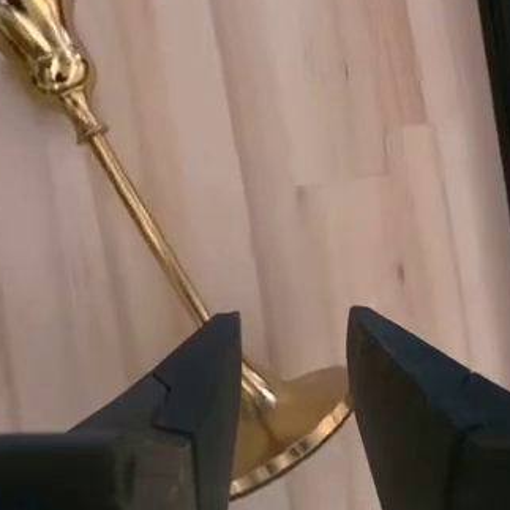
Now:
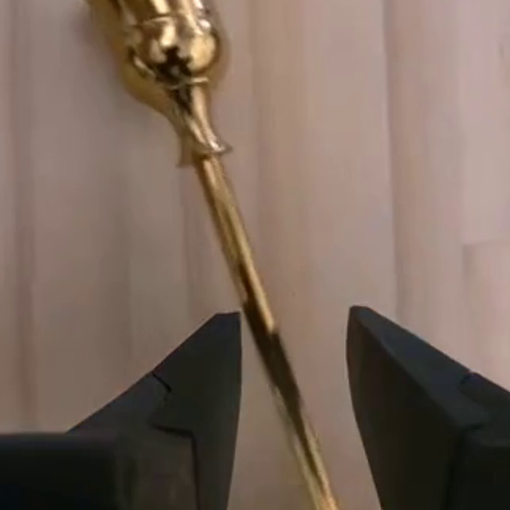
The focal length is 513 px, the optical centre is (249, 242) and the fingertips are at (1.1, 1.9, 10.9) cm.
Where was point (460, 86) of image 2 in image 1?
[277, 77]
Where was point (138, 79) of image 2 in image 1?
[41, 94]
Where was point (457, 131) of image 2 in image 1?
[279, 109]
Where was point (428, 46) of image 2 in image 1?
[250, 52]
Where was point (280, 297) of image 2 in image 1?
[164, 231]
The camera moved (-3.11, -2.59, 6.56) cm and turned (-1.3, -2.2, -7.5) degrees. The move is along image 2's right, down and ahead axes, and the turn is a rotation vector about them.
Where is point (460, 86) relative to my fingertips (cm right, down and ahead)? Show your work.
Match in image 1: (277, 77)
Lens distortion: small
Without the rotation = (277, 77) rotated by (1.3, 2.2, 7.5) degrees = (319, 70)
Shift in x = 319 - 460 = -141 px
Pixels from centre = 319 - 249 = 70 px
Depth = (focal length × move right - pixels from centre × move ahead) / shift = (513 × (-3.11) - 70 × 6.56) / (-141) = (-1595.43 - 459.2) / (-141) = -2054.63 / (-141) = 14.6 cm
Right of the camera = (x - centre x) × depth / focal length = (460 - 249) × 14.6 / 513 = 6.0 cm
Down from the camera = (y - centre y) × depth / focal length = (86 - 242) × 14.6 / 513 = -4.4 cm
Offset = (right, down, depth) - fingertips = (6.0, -4.4, 14.6) - (1.1, 1.9, 10.9) = (4.9, -6.3, 3.7) cm
If I closed now, would that point be between the fingertips? no
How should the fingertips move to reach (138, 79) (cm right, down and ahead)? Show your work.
Match in image 1: (41, 94)
Lens distortion: small
Without the rotation = (41, 94) rotated by (1.3, 2.2, 7.5) degrees = (84, 59)
Shift in x = 84 - 138 = -54 px
Pixels from centre = 84 - 249 = -165 px
Depth = (focal length × move right - pixels from centre × move ahead) / shift = (513 × (-3.11) - (-165) × 6.56) / (-54) = (-1595.43 - (-1082.4)) / (-54) = -513.03 / (-54) = 9.5 cm
Right of the camera = (x - centre x) × depth / focal length = (138 - 249) × 9.5 / 513 = -2.1 cm
Down from the camera = (y - centre y) × depth / focal length = (79 - 242) × 9.5 / 513 = -3.0 cm
Offset = (right, down, depth) - fingertips = (-2.1, -3.0, 9.5) - (1.1, 1.9, 10.9) = (-3.2, -4.9, -1.4) cm
If I closed now, would that point be between the fingertips? no
